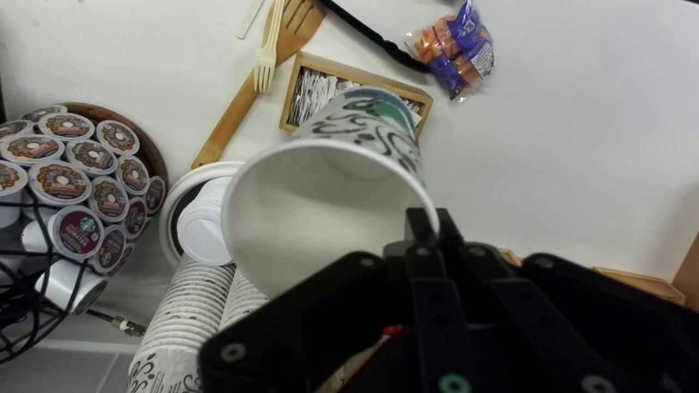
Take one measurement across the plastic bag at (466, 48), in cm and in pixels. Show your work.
Real span ≈ 8.2 cm
Opposite edges: (430, 69), (490, 35)
Span in pixels = √((490 - 430)² + (69 - 35)²) = 69 px
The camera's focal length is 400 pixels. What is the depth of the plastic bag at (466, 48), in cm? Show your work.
Distance from the camera = focal length × real span / span in pixels = 400 × 8.2 / 69 = 47.5 cm
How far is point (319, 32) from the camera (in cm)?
50.1
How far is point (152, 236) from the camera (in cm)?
57.4
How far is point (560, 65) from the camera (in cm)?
54.7
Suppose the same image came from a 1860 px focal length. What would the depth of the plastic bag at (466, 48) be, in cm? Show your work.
Distance from the camera = focal length × real span / span in pixels = 1860 × 8.2 / 69 = 221.0 cm
